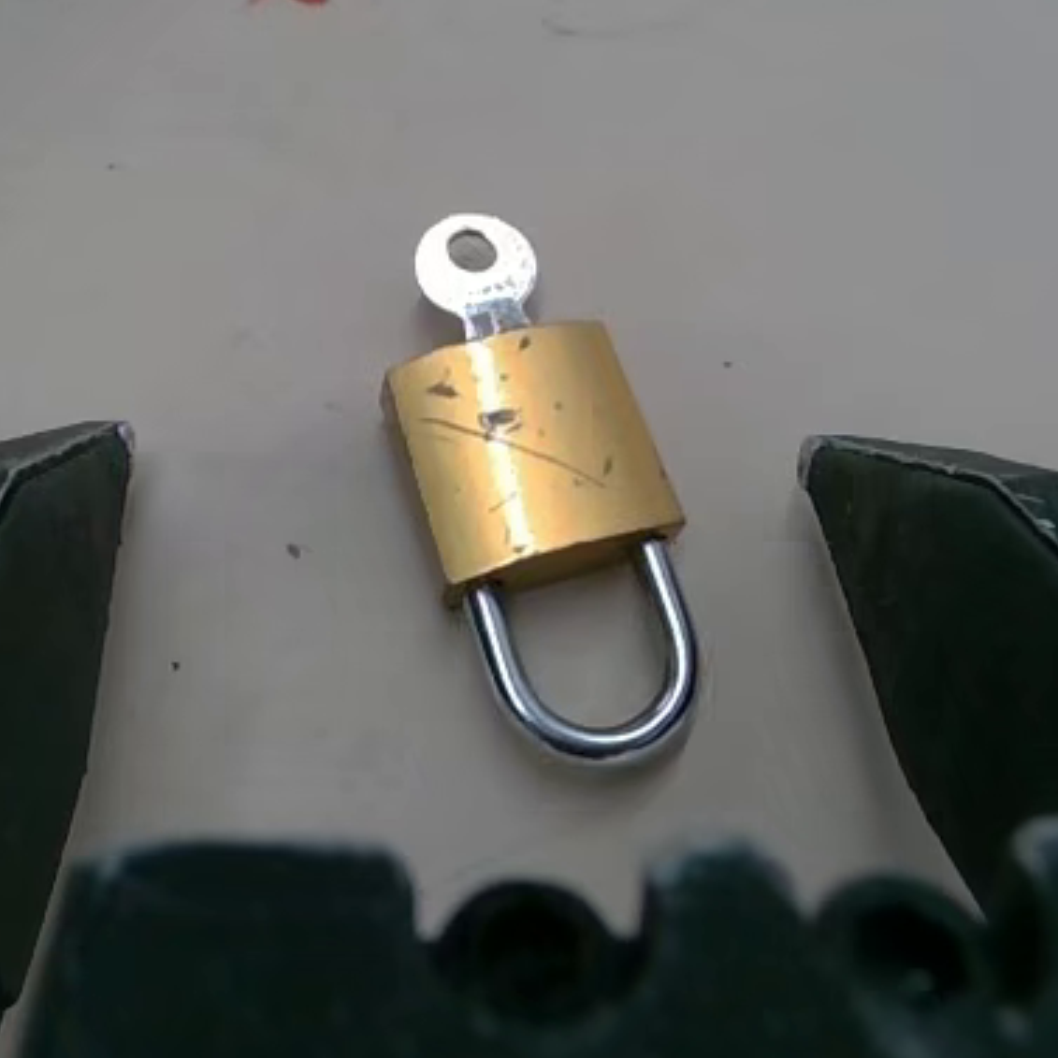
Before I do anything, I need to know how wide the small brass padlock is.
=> 0.022 meters.
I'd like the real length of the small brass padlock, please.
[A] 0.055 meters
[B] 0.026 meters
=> A
